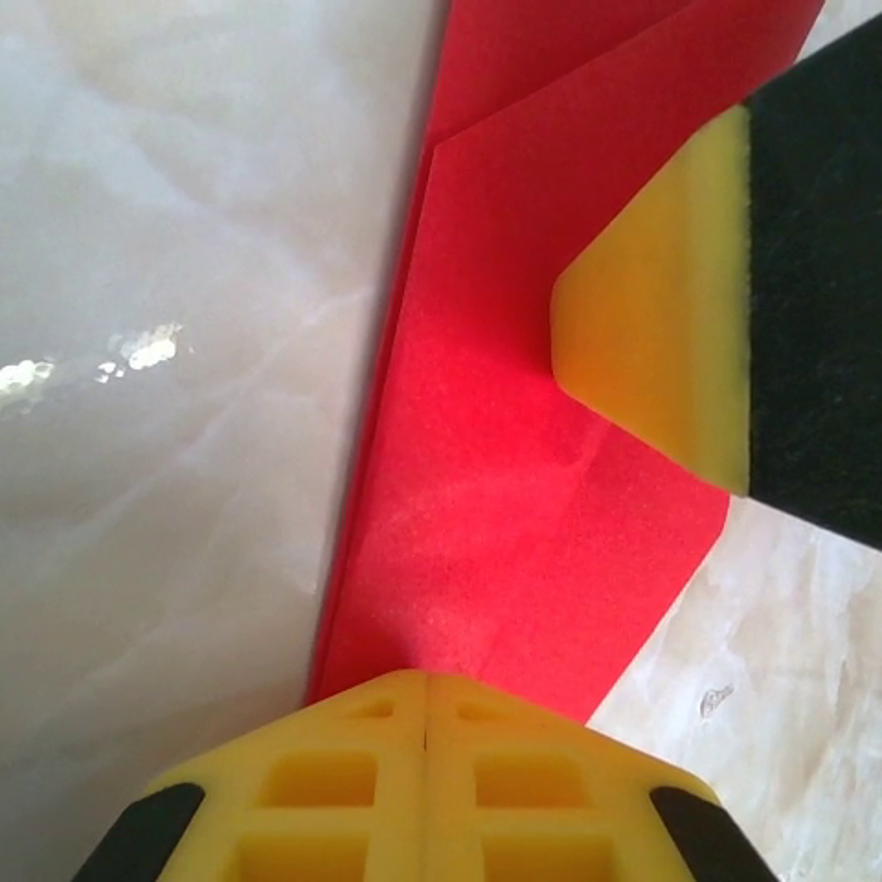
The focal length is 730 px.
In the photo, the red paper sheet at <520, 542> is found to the right of the gripper.
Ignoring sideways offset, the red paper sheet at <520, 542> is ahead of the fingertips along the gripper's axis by 2.1cm.
